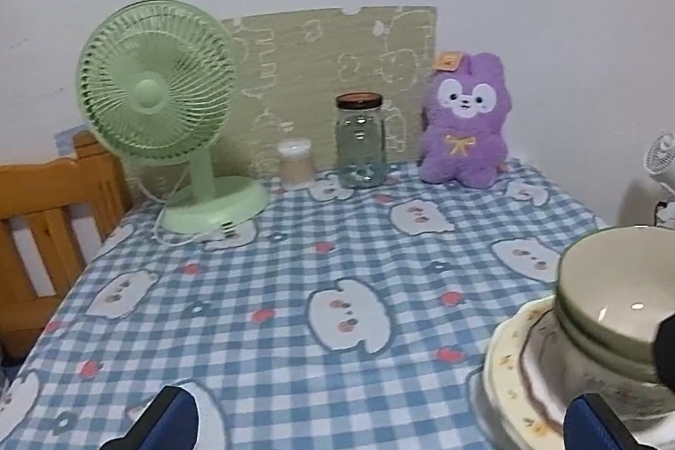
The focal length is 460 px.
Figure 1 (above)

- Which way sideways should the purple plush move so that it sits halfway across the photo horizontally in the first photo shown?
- Left.
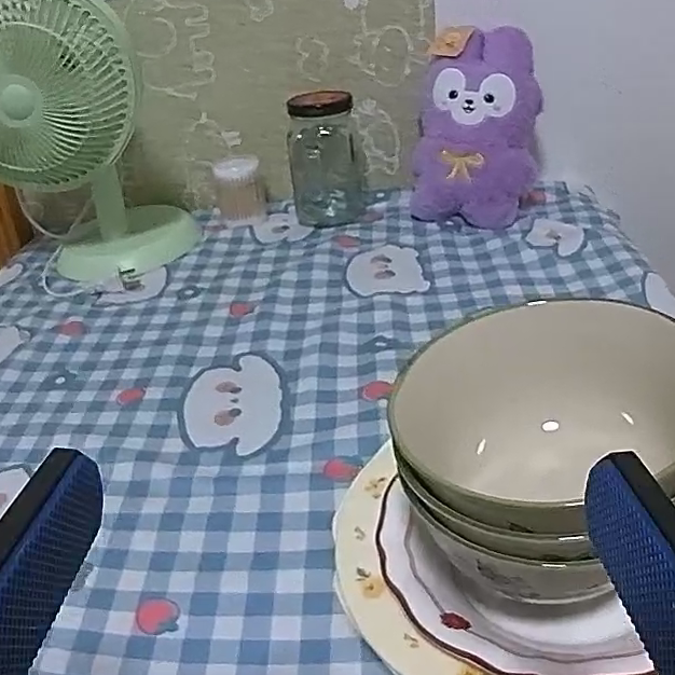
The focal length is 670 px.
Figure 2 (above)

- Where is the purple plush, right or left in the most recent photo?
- Right.
